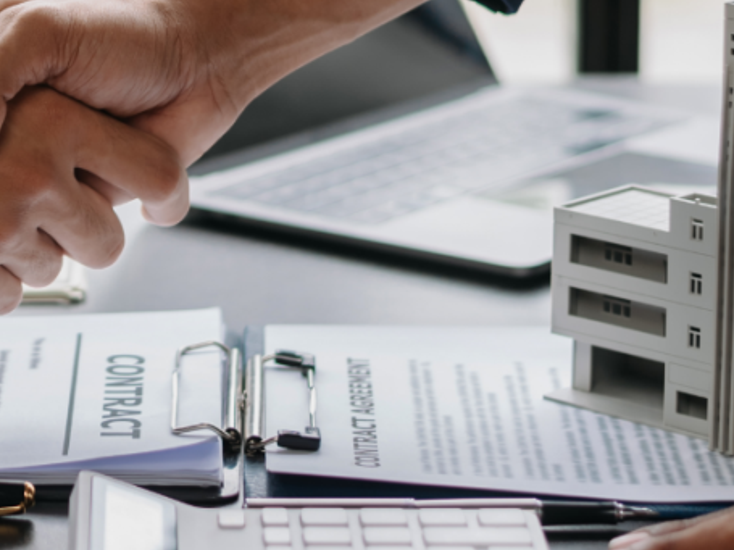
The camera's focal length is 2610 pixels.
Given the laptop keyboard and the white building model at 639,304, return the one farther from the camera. laptop keyboard
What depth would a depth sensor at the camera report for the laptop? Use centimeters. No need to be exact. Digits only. 132
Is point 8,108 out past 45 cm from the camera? yes
